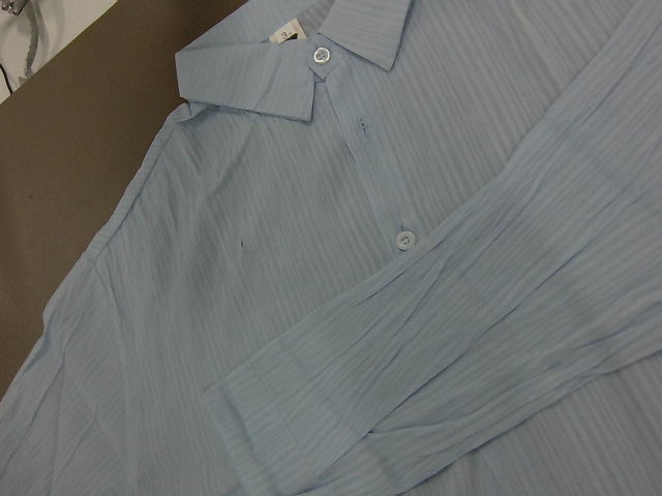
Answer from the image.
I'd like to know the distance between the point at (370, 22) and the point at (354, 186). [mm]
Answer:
116 mm
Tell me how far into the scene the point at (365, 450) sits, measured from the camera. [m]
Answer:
0.297 m
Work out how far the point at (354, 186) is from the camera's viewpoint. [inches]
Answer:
12.9 in
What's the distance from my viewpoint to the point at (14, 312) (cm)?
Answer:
44.0 cm
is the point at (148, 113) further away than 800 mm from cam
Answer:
no
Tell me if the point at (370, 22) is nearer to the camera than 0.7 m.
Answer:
yes
